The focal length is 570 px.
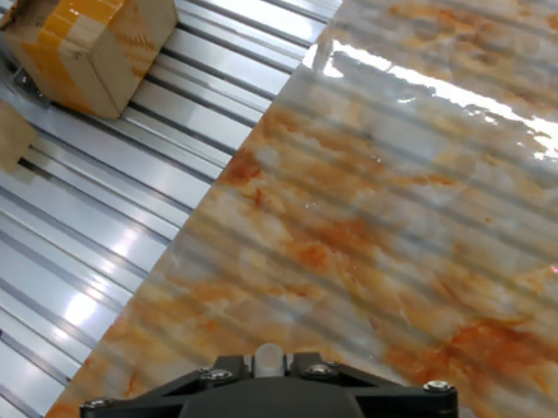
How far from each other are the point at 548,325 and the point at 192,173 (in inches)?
14.79

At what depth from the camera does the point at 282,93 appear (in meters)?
0.647

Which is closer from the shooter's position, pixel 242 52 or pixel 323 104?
pixel 323 104

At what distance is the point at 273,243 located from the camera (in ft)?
1.877

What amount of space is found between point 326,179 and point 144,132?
217mm

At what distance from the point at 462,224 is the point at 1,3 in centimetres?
66.0

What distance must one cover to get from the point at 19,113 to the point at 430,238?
1.500ft

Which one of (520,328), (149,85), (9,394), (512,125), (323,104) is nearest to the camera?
(520,328)

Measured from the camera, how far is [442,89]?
2.034ft

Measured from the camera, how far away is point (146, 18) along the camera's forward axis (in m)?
0.633

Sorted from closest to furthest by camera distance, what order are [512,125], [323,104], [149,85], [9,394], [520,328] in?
1. [520,328]
2. [9,394]
3. [512,125]
4. [323,104]
5. [149,85]

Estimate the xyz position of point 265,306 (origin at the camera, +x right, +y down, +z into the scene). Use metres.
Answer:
(-0.013, 0.093, 0.546)

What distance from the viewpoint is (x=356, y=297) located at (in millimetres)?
538

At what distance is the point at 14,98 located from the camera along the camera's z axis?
0.695 metres

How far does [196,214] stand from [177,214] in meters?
0.021

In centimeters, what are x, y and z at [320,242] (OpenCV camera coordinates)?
(4.1, 3.3, 56.6)

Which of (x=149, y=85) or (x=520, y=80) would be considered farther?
(x=149, y=85)

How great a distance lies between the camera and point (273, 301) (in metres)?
0.547

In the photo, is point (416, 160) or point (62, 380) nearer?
point (62, 380)

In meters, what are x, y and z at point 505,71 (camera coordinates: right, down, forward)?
(0.242, -0.147, 0.619)

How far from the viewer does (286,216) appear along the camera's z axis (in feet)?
1.911

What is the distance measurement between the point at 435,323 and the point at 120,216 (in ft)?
1.103

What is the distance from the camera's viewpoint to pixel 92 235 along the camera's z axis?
1.982ft
